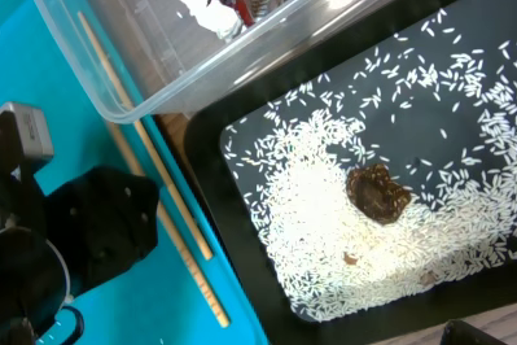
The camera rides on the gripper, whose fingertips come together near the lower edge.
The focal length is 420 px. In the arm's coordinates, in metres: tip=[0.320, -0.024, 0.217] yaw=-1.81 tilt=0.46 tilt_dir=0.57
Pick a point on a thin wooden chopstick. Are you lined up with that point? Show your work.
Thin wooden chopstick: pixel (122, 148)
Spot straight below the gripper: (341, 203)
Error right in the image ≈ -0.184 m
Error up in the image ≈ 0.037 m
Image right, in the arm's axes = (cos(yaw), sin(yaw)) = (cos(-1.81), sin(-1.81)) = (-0.237, -0.972)
Image up, in the arm's axes = (-sin(yaw), cos(yaw)) = (0.972, -0.237)
Move = error right × image right + error up × image up = -0.184 × (-0.237, -0.972) + 0.037 × (0.972, -0.237) = (0.080, 0.170) m
Target = tip + move = (0.320, -0.024) + (0.080, 0.170) = (0.400, 0.146) m
Length of the move = √(0.080² + 0.170²) = 0.188 m
Lined up (within 0.02 m)? 0.188 ≥ 0.02, so no
